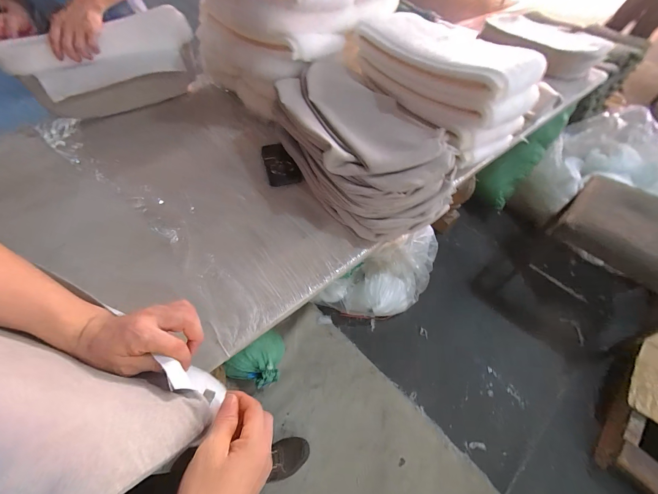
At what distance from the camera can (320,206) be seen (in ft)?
2.095

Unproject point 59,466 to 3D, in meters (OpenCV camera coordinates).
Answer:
(-0.210, 0.171, 0.215)

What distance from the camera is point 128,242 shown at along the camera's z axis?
1.904 feet

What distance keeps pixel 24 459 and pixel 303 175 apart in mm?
608

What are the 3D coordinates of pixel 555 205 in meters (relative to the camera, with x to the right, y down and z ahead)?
(1.119, -0.207, 1.364)

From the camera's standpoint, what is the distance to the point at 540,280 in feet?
4.504

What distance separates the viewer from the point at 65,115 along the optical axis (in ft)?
2.822

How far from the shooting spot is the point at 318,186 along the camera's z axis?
644 millimetres

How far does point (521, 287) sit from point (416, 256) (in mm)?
616

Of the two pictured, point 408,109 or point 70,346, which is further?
point 408,109

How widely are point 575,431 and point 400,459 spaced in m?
0.675

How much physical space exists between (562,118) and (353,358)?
1520mm

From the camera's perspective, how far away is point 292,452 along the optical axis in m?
0.941

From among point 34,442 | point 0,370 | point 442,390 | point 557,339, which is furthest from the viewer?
point 557,339

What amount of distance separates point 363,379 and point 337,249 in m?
0.763

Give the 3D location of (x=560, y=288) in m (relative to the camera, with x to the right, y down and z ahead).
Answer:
(1.122, 0.199, 1.335)

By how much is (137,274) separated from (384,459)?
98.5 centimetres

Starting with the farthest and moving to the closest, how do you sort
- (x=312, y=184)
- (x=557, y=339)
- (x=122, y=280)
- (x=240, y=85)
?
1. (x=557, y=339)
2. (x=240, y=85)
3. (x=312, y=184)
4. (x=122, y=280)

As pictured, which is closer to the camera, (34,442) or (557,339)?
(34,442)

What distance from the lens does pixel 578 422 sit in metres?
1.051

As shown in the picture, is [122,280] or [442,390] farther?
[442,390]

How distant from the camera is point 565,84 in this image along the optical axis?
1094mm

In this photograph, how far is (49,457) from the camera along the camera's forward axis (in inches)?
8.52
